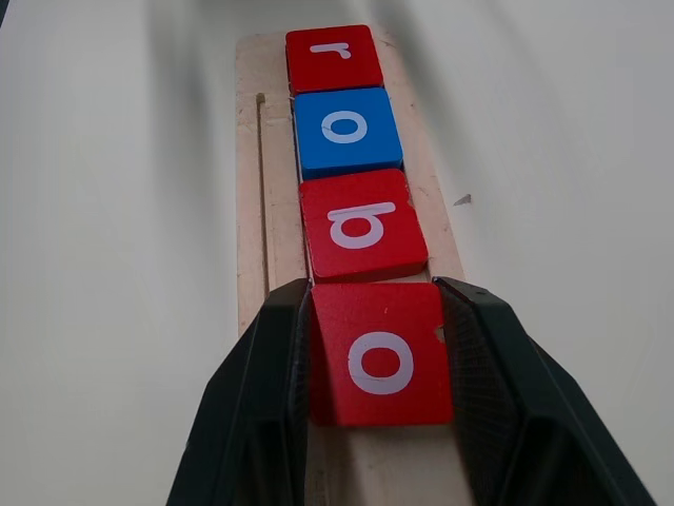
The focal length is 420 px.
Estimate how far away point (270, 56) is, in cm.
14.5
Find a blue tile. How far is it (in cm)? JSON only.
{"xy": [348, 132], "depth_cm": 12.0}
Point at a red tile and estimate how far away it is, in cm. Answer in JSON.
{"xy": [380, 364], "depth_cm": 8.6}
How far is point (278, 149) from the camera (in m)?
0.127
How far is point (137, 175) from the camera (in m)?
0.137
